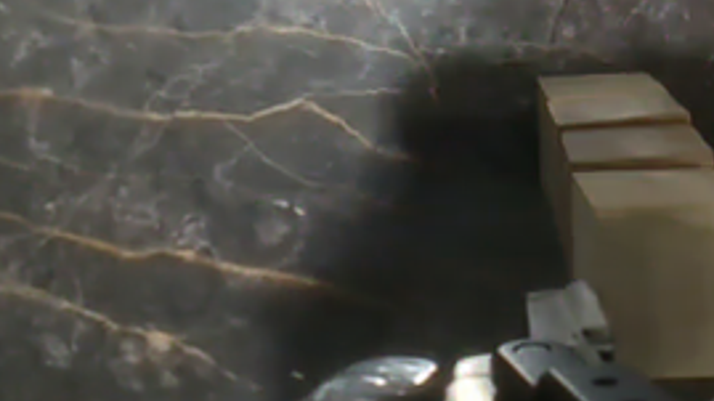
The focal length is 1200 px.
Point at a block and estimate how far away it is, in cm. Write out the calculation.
Pixel: (664, 224)
Edges: (671, 171), (671, 378)
Span in pixels = 378 − 171 = 207 px
Actual span ≈ 3.5 cm
Distance from the camera = focal length × actual span / span in pixels = 1200 × 3.5 / 207 = 20.3 cm
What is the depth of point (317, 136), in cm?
32.0
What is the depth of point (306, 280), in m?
0.325
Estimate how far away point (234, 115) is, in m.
0.318
